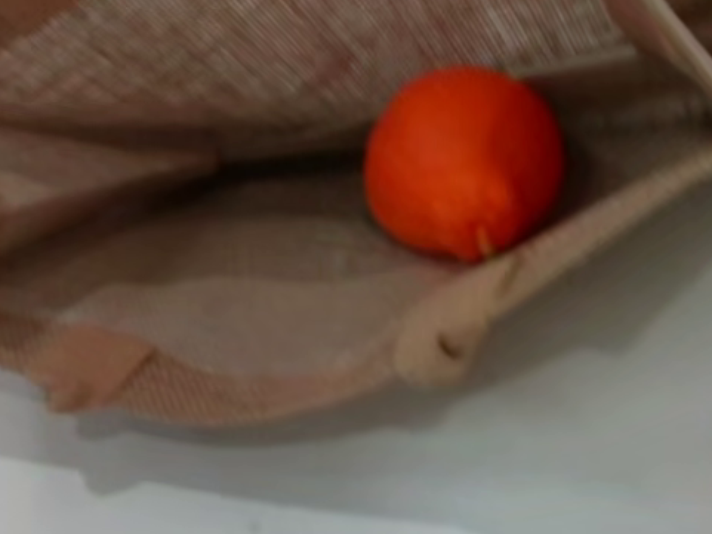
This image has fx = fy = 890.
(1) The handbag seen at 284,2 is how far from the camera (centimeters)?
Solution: Roughly 34.0 centimeters
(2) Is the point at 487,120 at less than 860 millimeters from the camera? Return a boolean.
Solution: True
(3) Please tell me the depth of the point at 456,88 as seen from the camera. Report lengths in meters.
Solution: Roughly 0.353 meters
